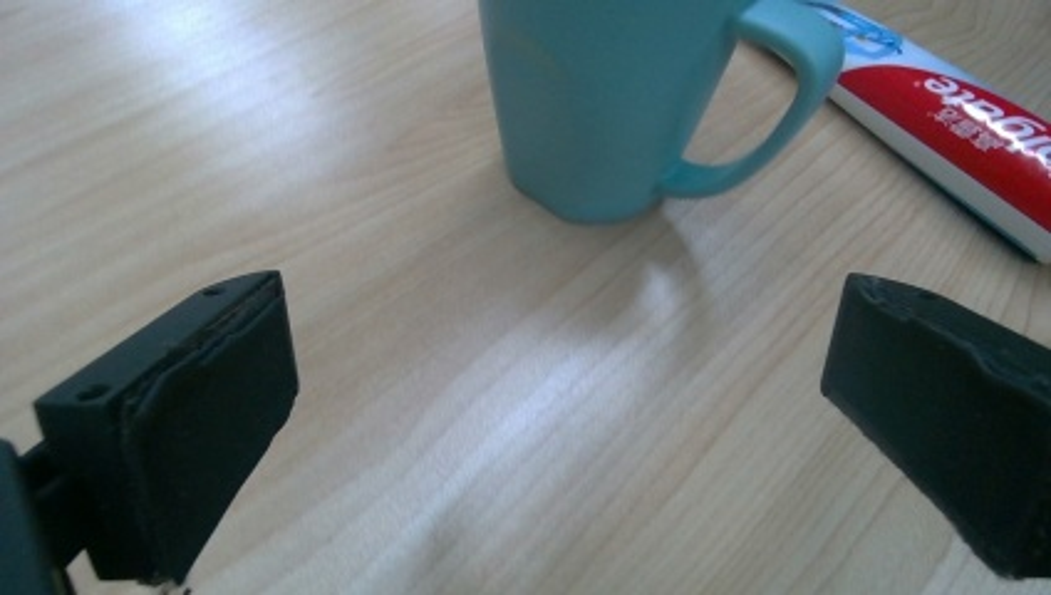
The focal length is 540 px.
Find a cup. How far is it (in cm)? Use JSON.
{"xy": [608, 68], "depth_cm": 15.0}
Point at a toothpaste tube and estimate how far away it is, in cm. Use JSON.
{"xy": [967, 137], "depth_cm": 20.7}
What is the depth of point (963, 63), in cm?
27.3
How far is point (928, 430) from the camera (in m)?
0.07
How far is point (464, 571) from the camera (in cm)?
15.4
